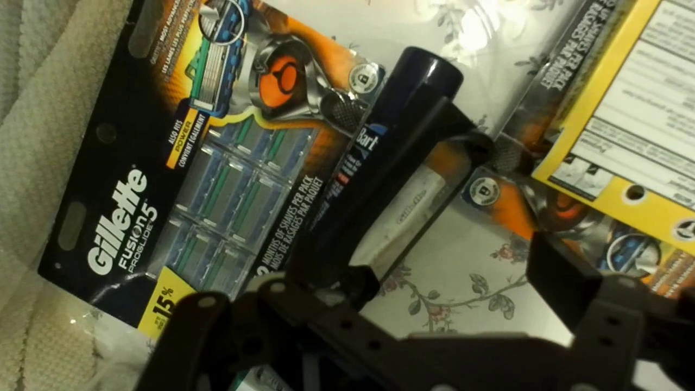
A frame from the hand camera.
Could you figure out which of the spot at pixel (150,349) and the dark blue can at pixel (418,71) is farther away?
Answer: the spot at pixel (150,349)
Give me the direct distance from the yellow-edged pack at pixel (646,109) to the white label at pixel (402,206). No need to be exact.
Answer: 11 cm
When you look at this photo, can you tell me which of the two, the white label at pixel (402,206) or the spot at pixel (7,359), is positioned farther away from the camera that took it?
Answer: the spot at pixel (7,359)
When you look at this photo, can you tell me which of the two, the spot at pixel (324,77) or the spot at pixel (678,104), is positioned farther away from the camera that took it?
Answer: the spot at pixel (324,77)
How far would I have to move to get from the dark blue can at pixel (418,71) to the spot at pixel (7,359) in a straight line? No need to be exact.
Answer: 28 cm
